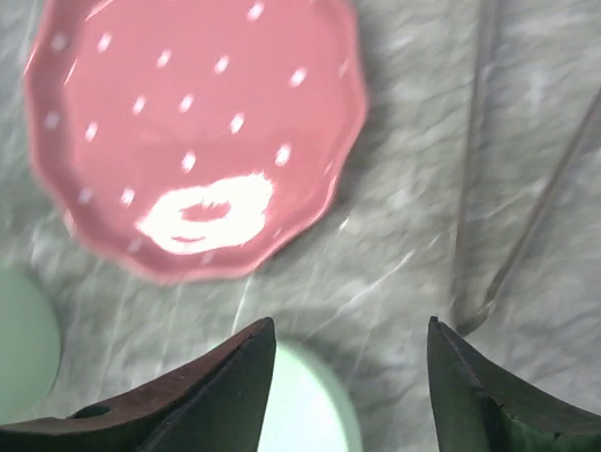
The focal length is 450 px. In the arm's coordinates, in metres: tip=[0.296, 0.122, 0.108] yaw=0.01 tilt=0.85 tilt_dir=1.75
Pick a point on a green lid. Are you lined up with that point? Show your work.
Green lid: at (24, 339)
Going straight down, the gripper lands at: (391, 301)
Offset right in the picture ≈ -0.212 m
Offset up in the picture ≈ -0.024 m
Picture right, in the arm's axes = (cos(yaw), sin(yaw)) = (cos(0.01), sin(0.01)) = (1.000, 0.010)
Picture up, in the arm's axes = (-sin(yaw), cos(yaw)) = (-0.010, 1.000)
Move = offset right × picture right + offset up × picture up = -0.212 × (1.000, 0.010) + (-0.024) × (-0.010, 1.000) = (-0.212, -0.026) m
New position = tip + move = (0.296, 0.122) + (-0.212, -0.026) = (0.084, 0.096) m
Distance to move = √((-0.212)² + (-0.026)²) = 0.214 m
Lined up (within 0.02 m)? 0.214 ≥ 0.02, so no
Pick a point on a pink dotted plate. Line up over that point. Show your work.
Pink dotted plate: at (196, 126)
Going straight down, the gripper lands at: (391, 301)
Offset right in the picture ≈ -0.108 m
Offset up in the picture ≈ 0.098 m
Picture right, in the arm's axes = (cos(yaw), sin(yaw)) = (cos(0.01), sin(0.01)) = (1.000, 0.010)
Picture up, in the arm's axes = (-sin(yaw), cos(yaw)) = (-0.010, 1.000)
Move = offset right × picture right + offset up × picture up = -0.108 × (1.000, 0.010) + 0.098 × (-0.010, 1.000) = (-0.109, 0.097) m
New position = tip + move = (0.296, 0.122) + (-0.109, 0.097) = (0.187, 0.219) m
Distance to move = √((-0.109)² + 0.097²) = 0.146 m
Lined up already (within 0.02 m)? 0.146 ≥ 0.02, so no
